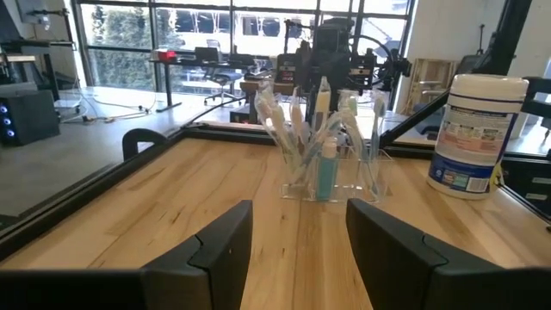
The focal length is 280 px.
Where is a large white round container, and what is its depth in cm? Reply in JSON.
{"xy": [486, 96], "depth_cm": 44.2}
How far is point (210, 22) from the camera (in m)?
4.162
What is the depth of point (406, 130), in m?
0.669
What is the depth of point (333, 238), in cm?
38.1
